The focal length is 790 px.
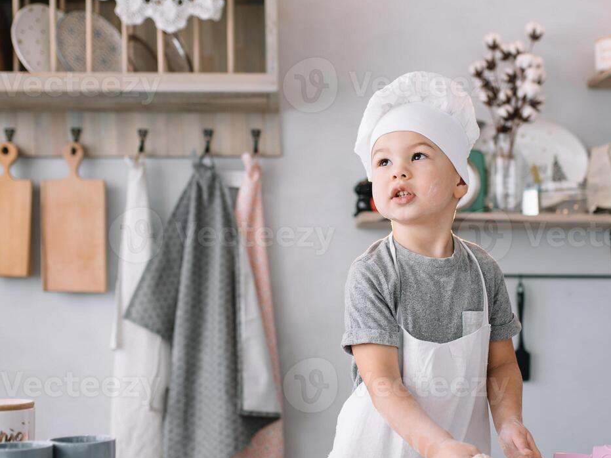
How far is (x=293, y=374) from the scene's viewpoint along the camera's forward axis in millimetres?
2102

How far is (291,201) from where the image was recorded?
2.14m

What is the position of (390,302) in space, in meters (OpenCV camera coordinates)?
(0.12, 0.10, 1.08)

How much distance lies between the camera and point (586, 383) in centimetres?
214

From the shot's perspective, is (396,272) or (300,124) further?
(300,124)

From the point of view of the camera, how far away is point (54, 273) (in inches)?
81.5

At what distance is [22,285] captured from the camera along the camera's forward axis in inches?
83.3

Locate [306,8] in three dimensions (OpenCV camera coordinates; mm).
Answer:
(3, -599, 2176)

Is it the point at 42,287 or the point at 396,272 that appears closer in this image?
the point at 396,272

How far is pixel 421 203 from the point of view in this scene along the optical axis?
104cm

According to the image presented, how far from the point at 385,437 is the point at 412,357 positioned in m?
0.12

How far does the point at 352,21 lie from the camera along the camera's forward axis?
2.18m

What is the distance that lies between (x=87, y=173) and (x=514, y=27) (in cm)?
123

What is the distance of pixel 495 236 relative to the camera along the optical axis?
2146 millimetres

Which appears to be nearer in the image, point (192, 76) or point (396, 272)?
point (396, 272)

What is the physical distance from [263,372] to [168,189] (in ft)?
1.82

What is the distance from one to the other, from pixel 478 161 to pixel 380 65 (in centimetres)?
39

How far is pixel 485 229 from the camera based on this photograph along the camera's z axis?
7.02 feet

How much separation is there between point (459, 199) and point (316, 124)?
1.09m

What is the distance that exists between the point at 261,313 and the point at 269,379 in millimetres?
180

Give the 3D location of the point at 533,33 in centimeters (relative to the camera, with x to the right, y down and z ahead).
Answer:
(60, -51, 206)
